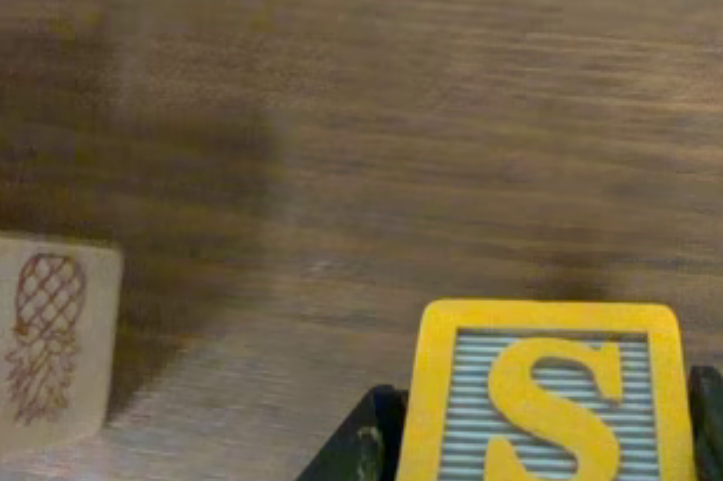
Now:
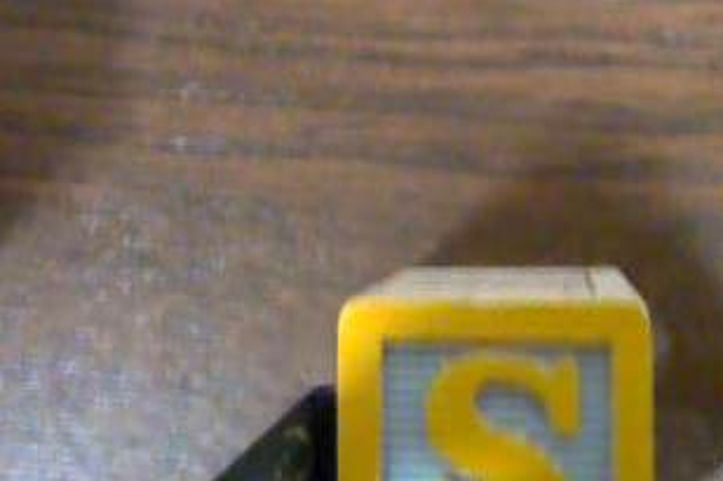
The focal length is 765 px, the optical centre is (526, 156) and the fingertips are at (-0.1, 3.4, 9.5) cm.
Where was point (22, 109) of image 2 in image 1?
[176, 274]
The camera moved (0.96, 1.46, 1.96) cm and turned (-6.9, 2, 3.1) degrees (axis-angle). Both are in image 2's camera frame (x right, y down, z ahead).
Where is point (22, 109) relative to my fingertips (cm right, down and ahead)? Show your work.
Match in image 1: (176, 274)
Lens distortion: small
Corrected for the turn = (176, 274) rotated by (6.9, -2, -3.1) degrees = (152, 202)
Shift in x = 152 - 22 = 130 px
Pixels from centre = 152 - 526 = -374 px
Depth = (focal length * move right - pixels from centre * move ahead) / shift = (765 * 0.96 - (-374) * 1.96) / 130 = (734.4 - (-733.04)) / 130 = 1467.44 / 130 = 11.3 cm
Right of the camera = (x - centre x) * depth / focal length = (22 - 526) * 11.3 / 765 = -7.4 cm
Down from the camera = (y - centre y) * depth / focal length = (109 - 156) * 11.3 / 765 = -0.7 cm
Offset = (right, down, depth) - fingertips = (-7.4, -0.7, 11.3) - (-0.1, 3.4, 9.5) = (-7.3, -4.1, 1.8) cm
Is that point where the fingertips would close? no
